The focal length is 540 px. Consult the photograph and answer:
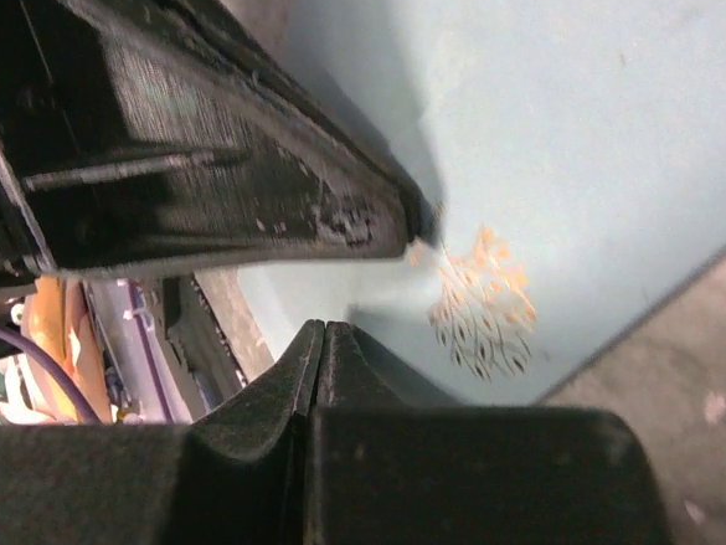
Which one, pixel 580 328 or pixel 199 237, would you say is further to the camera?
pixel 199 237

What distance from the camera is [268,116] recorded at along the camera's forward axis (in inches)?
3.93

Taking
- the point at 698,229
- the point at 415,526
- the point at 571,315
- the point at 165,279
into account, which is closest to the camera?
the point at 415,526

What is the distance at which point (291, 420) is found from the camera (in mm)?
79

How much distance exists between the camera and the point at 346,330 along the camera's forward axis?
0.432ft

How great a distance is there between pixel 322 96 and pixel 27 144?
6.8 centimetres

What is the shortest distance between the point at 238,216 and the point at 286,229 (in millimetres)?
11

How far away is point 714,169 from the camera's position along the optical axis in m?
0.065

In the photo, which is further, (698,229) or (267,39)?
(267,39)

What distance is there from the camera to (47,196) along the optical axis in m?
0.114

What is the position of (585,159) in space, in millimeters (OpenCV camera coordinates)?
(33, -17, 79)

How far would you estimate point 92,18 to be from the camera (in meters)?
0.092

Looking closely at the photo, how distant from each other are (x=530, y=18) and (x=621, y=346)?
0.052 m

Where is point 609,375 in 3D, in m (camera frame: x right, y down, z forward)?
(0.039, 0.016, 0.085)

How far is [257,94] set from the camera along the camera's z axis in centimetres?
10.0

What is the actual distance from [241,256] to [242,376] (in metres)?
0.153

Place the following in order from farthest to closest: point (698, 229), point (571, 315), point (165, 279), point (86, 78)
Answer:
point (165, 279), point (86, 78), point (571, 315), point (698, 229)

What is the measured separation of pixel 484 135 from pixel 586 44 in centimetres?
2.3

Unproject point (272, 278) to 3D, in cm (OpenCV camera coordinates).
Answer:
(-3.2, 0.2, 19.2)

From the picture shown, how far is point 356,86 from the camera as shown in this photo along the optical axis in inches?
4.84

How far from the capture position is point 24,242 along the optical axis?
11.9cm
